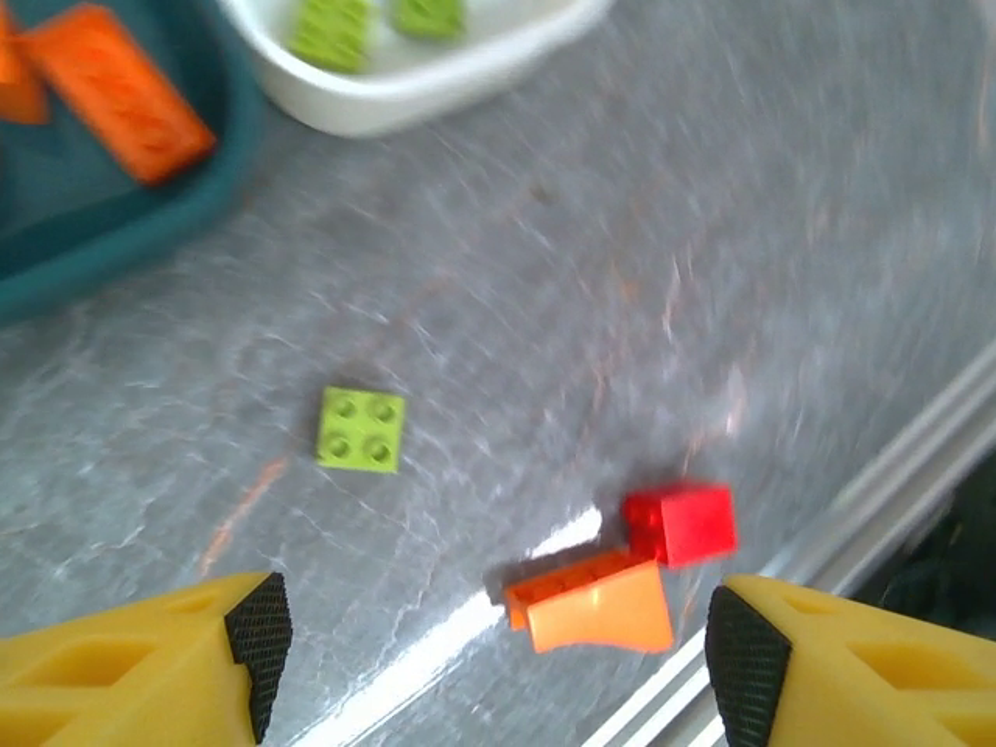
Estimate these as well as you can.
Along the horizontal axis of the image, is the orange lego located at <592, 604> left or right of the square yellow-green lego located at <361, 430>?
right
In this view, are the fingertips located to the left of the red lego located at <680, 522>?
Yes.
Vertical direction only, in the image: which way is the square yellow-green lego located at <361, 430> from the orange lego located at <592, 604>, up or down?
up
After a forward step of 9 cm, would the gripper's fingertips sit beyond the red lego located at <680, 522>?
No.
